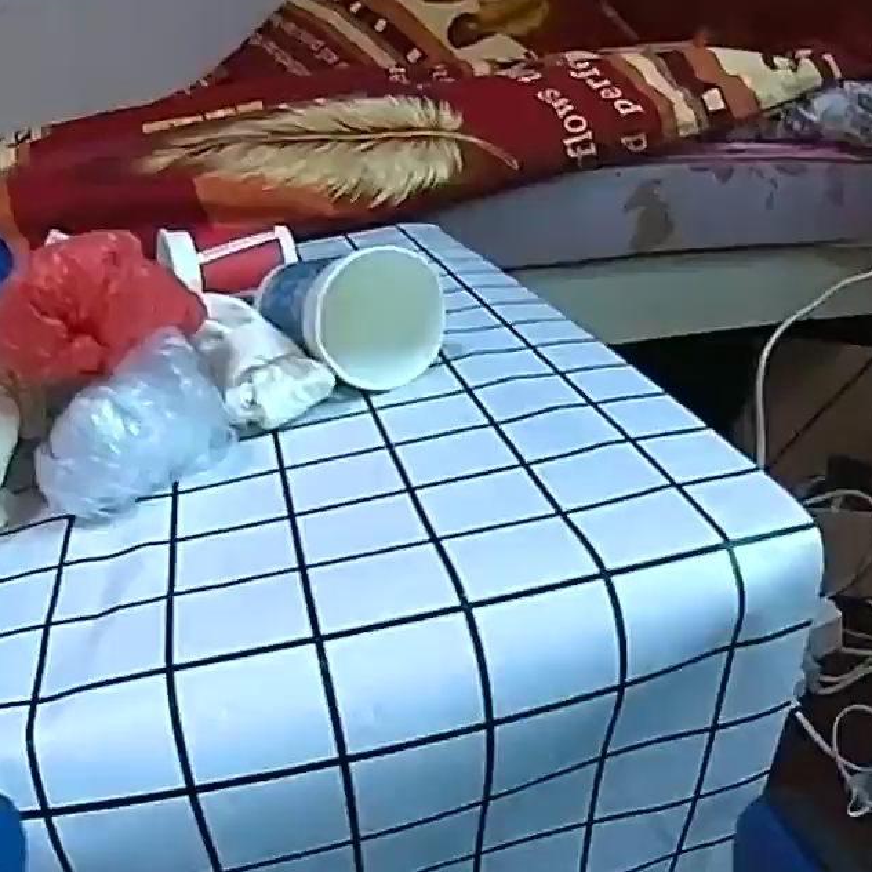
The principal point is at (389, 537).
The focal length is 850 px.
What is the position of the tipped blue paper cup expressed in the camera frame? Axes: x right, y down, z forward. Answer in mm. (-6, -110, 383)
